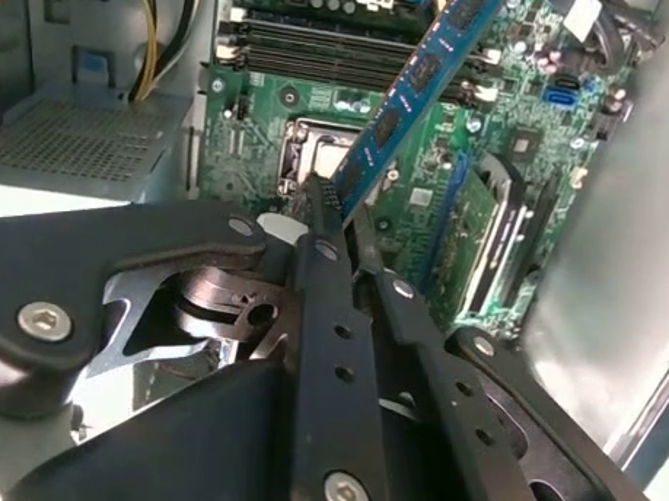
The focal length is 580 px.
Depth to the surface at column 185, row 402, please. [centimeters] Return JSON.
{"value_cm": 7.6}

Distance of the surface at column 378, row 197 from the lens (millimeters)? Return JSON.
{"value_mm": 381}

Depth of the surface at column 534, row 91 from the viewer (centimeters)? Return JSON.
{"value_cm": 35.0}

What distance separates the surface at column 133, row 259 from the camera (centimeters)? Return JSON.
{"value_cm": 9.1}

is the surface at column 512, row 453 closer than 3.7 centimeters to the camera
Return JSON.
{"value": false}

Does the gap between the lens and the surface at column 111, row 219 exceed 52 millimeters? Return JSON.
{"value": true}

